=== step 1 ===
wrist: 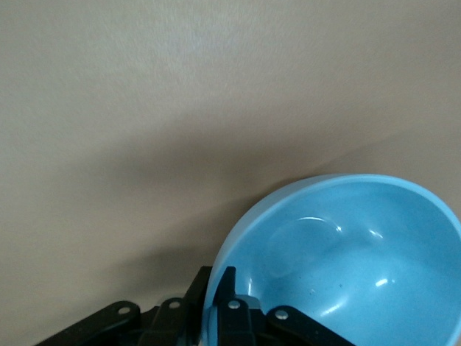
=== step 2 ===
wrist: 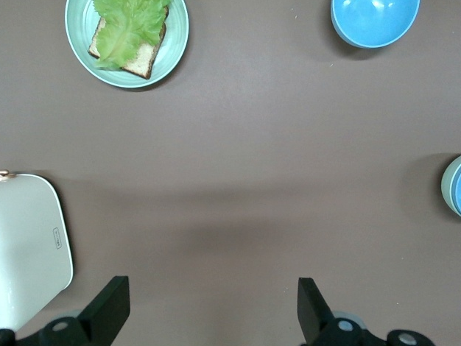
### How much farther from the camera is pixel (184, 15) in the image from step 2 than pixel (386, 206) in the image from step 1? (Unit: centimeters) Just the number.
30.6

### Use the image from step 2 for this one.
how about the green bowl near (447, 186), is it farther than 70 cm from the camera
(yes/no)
no

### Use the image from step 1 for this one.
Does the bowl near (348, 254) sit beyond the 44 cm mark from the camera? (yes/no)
no

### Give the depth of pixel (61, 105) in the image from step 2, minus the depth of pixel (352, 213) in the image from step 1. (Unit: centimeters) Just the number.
33.2

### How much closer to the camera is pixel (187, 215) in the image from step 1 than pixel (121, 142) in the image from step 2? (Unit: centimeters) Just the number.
34.6

